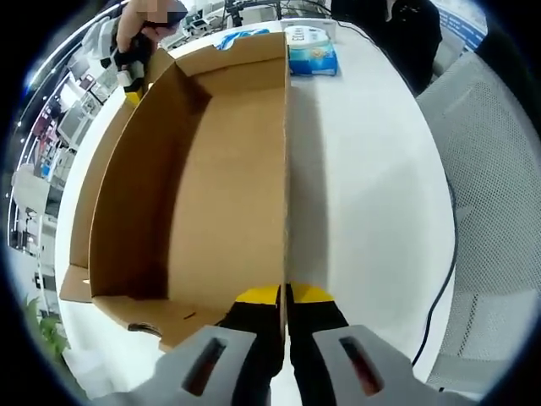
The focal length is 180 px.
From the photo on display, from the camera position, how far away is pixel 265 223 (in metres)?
0.16

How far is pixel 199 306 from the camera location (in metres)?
0.14

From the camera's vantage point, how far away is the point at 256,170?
175 millimetres

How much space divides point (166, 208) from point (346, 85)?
0.29 meters

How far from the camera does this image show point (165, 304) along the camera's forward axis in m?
0.13

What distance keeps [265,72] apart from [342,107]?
0.11 metres

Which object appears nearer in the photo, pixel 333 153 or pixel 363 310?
pixel 363 310

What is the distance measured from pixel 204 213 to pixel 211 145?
8.5 centimetres

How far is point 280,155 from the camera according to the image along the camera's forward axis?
178 mm

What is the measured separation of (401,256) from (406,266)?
0.01m

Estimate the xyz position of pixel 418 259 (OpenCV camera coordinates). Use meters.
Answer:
(0.134, 0.052, 0.132)

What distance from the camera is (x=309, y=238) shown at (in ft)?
0.50

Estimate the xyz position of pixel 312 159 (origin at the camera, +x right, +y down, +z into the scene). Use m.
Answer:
(0.032, -0.047, 0.176)

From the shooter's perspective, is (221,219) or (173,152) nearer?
(221,219)

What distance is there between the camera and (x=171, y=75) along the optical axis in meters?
0.15

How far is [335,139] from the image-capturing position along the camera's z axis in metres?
0.18

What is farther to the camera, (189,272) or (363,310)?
(189,272)
